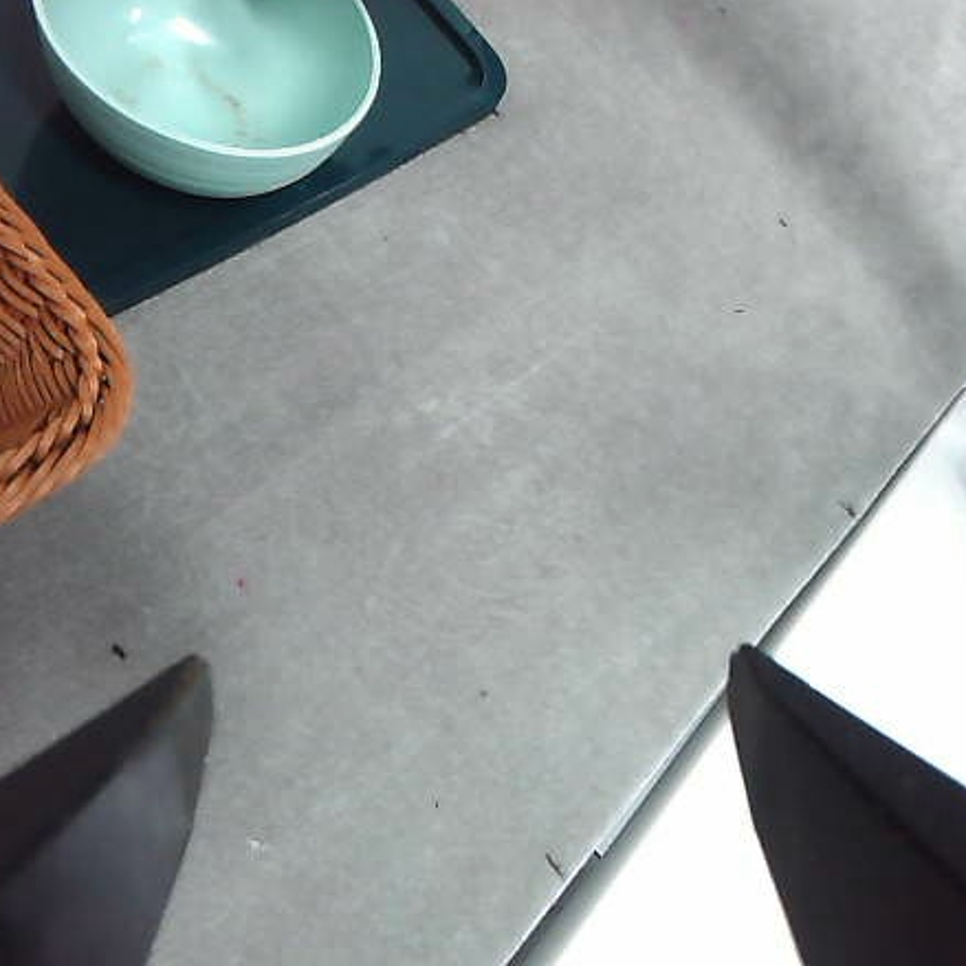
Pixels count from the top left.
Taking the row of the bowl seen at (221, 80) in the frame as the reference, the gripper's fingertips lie below it.
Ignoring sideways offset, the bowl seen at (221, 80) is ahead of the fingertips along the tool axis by 33.4 centimetres.
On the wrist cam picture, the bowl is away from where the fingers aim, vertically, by 6.5 centimetres up.
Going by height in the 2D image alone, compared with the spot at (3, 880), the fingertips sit higher.
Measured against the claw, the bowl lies left.
